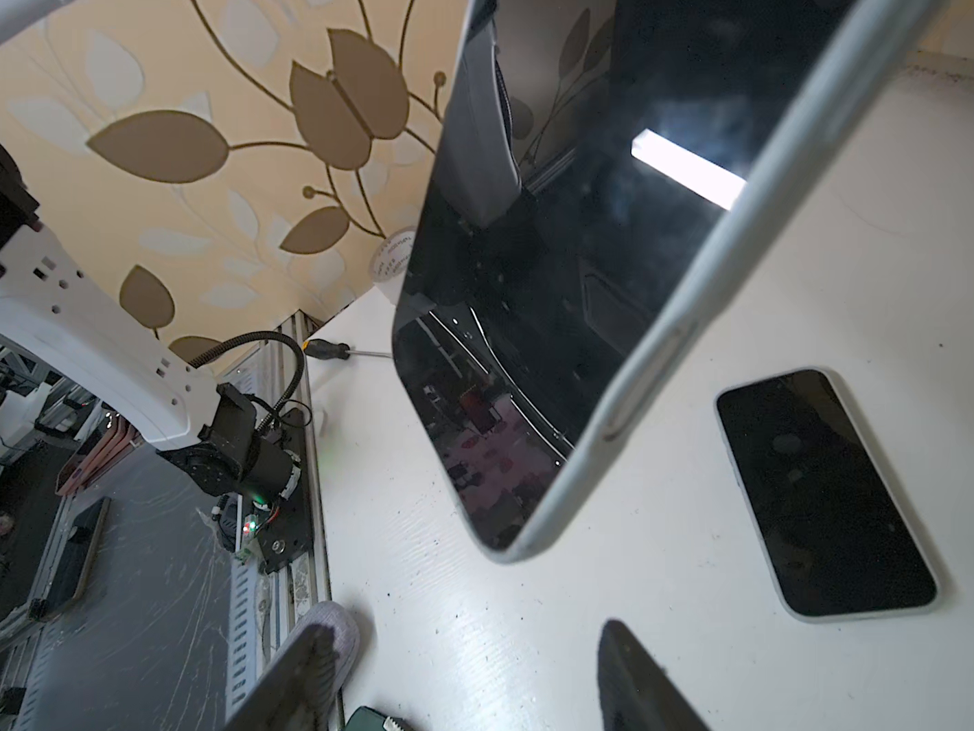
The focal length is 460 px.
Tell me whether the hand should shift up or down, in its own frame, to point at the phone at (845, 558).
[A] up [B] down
[B]
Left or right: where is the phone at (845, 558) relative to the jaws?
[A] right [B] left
[A]
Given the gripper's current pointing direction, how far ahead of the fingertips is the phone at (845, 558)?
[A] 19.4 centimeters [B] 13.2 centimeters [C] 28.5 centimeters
[B]
